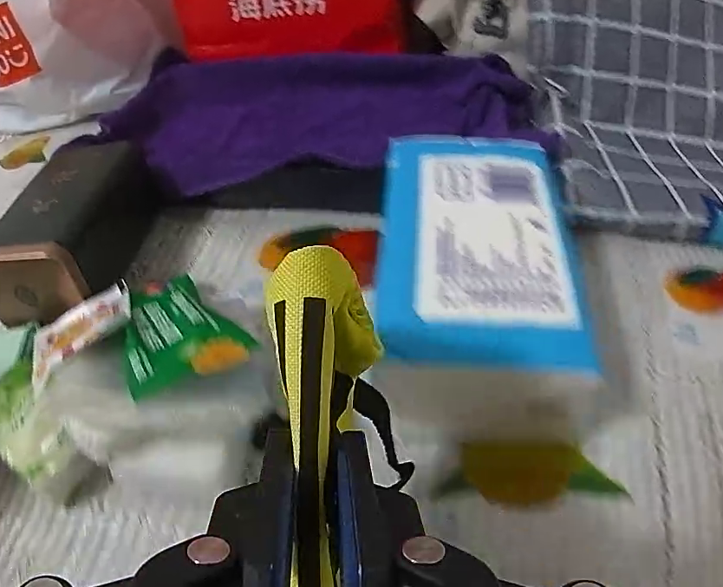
When pixel column 73, row 238 and pixel column 489, row 333 are compared by camera distance, the farther is pixel column 73, row 238.
Pixel column 549, row 322 is at a depth of 19.6 cm.
In this image, the depth of pixel column 582, row 12 is roughly 34.9 cm.
Out of pixel column 618, row 118 and pixel column 374, row 184, the one further from the camera is pixel column 618, row 118.
